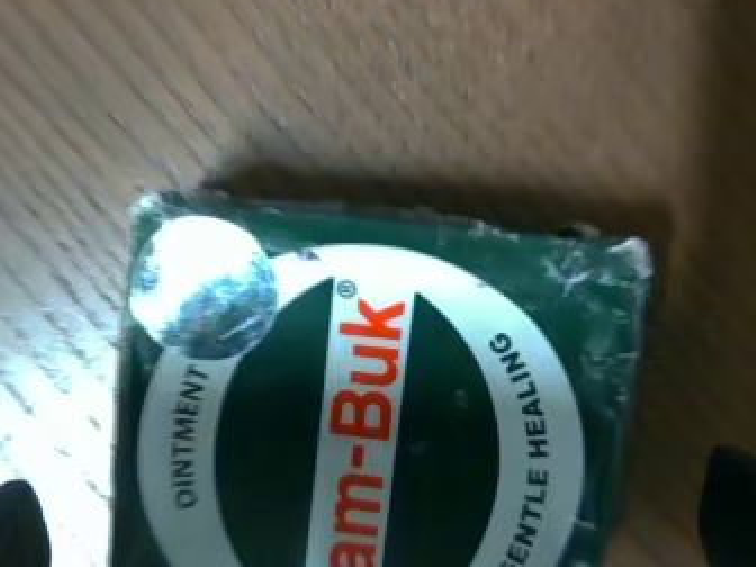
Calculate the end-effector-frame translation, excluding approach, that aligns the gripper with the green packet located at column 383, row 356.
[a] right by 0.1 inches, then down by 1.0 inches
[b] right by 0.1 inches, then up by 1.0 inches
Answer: b
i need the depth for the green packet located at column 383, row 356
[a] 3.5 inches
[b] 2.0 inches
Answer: a
